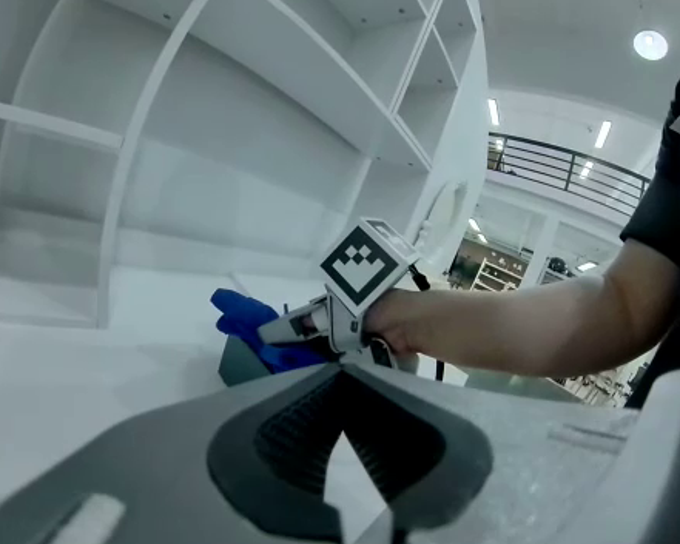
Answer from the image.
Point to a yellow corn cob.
Not found
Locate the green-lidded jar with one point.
Not in the image
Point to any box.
x=245, y=358
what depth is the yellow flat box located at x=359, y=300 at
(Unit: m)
Not in frame
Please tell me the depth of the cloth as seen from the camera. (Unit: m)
0.273
